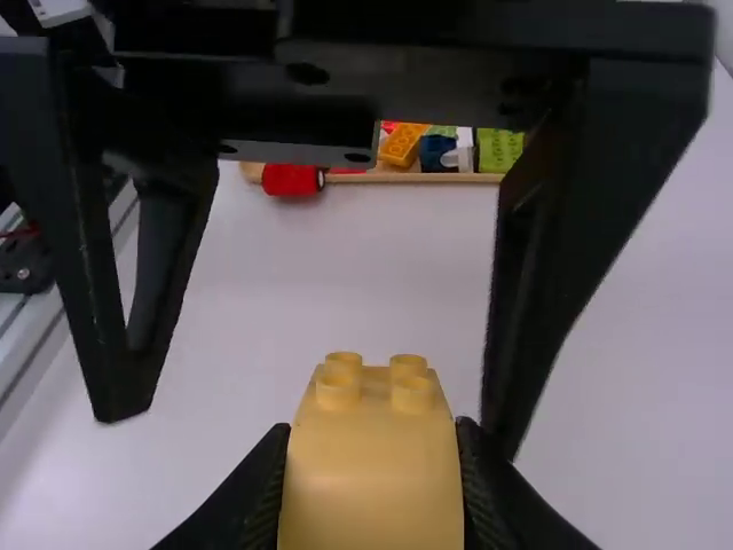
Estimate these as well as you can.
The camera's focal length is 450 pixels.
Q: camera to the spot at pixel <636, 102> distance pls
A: 69 mm
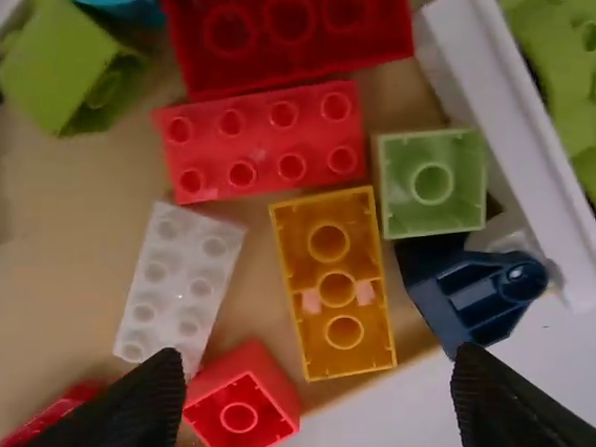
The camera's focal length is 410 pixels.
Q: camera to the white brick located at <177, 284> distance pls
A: 147 mm
